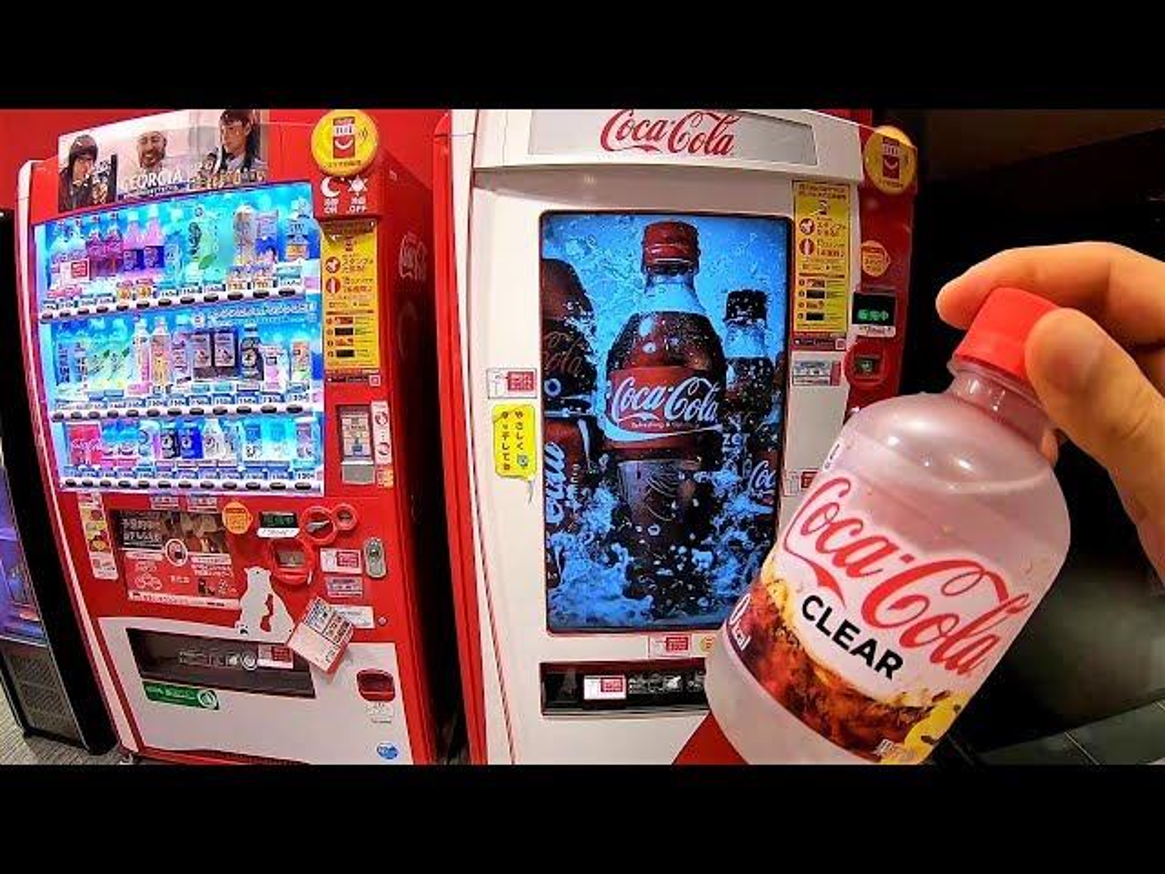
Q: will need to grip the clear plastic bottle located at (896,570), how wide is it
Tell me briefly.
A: Close to 6.6 cm.
